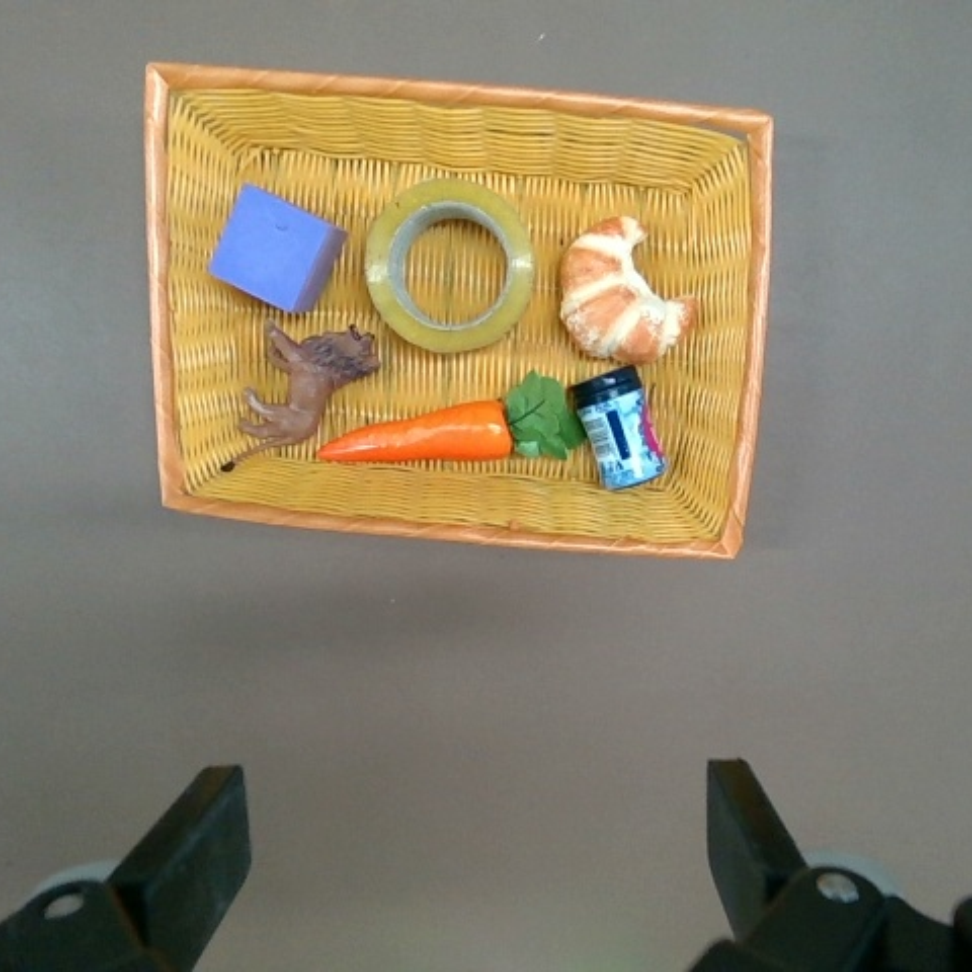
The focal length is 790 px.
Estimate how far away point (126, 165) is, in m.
0.553
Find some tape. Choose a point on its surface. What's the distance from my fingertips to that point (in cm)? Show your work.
Where the fingertips would meet: at (479, 774), depth: about 16.4 cm
Tape: at (438, 201), depth: about 52.7 cm
Forward = object depth - fingertip depth = 52.7 - 16.4 = 36.3 cm
Right of the fingertips: about -5.2 cm
Down from the fingertips: about -25.4 cm
Distance = sqrt(forward^2 + right^2 + down^2) = sqrt(36.3^2 + (-5.2)^2 + (-25.4)^2) = 44.6 cm
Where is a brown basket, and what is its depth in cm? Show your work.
Location: (335, 142)
Opposite edges: (151, 290), (765, 335)
Size in pixels = sqrt((765 - 151)^2 + (335 - 290)^2) = 616 px
True size: about 39.3 cm
Depth = focal length * true size / size in pixels = 790 * 39.3 / 616 = 50.4 cm
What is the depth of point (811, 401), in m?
0.570
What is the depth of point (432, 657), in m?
0.602
